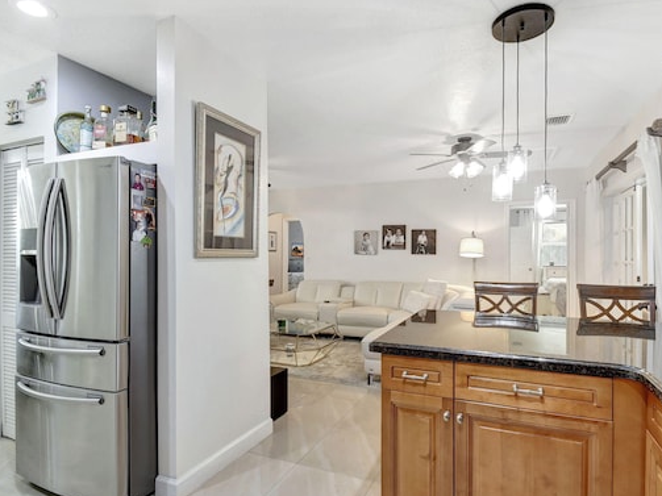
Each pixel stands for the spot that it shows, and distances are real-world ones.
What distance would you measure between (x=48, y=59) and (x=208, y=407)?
2398 millimetres

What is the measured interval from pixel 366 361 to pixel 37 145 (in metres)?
3.09

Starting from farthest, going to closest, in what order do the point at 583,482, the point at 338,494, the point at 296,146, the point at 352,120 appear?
1. the point at 296,146
2. the point at 352,120
3. the point at 338,494
4. the point at 583,482

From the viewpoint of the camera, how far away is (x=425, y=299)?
4.92 meters

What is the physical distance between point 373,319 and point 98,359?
12.2ft

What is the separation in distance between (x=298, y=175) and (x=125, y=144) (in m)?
3.93

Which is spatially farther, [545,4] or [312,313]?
[312,313]

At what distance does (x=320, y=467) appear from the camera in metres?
2.26

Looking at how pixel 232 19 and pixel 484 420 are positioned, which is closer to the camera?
pixel 484 420

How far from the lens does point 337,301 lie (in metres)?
6.12

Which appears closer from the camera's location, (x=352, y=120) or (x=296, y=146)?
(x=352, y=120)

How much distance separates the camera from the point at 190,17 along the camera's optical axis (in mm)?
1997

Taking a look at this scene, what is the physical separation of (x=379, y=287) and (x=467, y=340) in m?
4.48

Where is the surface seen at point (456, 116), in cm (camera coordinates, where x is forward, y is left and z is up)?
(323, -113, 118)

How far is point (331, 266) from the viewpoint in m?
6.84

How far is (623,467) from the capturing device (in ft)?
3.78

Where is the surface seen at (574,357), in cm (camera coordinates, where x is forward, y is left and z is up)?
(125, -87, -39)

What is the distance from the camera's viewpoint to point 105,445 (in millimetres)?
1906

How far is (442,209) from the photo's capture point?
595 centimetres

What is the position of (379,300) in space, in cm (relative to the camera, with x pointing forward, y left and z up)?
(588, -80, -84)

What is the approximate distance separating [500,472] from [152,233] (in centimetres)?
194

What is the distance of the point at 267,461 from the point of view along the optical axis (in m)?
2.35

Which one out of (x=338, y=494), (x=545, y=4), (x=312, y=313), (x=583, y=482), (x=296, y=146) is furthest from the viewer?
(x=312, y=313)
